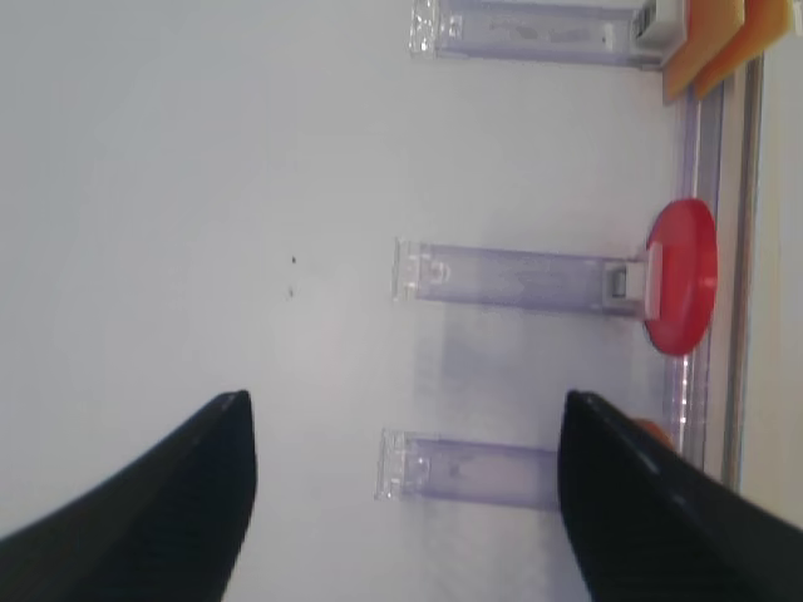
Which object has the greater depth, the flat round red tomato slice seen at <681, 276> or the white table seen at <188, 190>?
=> Probably the white table.
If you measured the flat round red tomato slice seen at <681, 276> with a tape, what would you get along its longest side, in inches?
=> around 3in
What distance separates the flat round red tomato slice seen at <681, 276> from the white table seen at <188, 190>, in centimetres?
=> Looks like 29cm.
